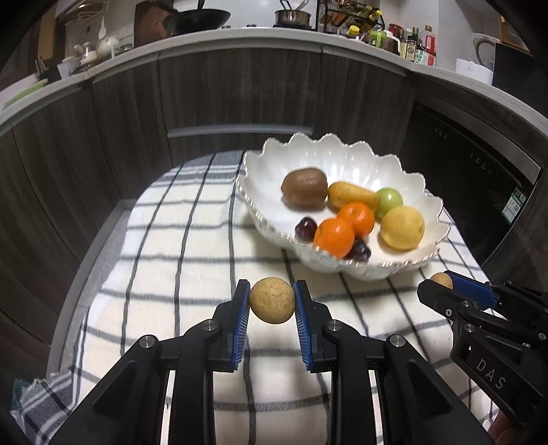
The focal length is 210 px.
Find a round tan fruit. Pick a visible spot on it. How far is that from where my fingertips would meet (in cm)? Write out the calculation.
Where the fingertips would meet: pixel (271, 287), depth ≈ 13.1 cm
Round tan fruit: pixel (271, 300), depth ≈ 10.5 cm
Ahead = object depth − fingertip depth = 10.5 − 13.1 = -2.6 cm
Right of the fingertips ≈ 0.0 cm
Down from the fingertips ≈ 0.0 cm
Total distance = √(ahead² + right² + down²) = √((-2.6)² + 0.0² + 0.0²) = 2.6 cm
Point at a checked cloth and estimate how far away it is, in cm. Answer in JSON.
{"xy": [192, 240], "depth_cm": 24.7}
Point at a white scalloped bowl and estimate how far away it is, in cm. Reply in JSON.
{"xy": [343, 151], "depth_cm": 34.2}
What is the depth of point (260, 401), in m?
0.128
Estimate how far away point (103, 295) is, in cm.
17.7
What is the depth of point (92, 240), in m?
0.712
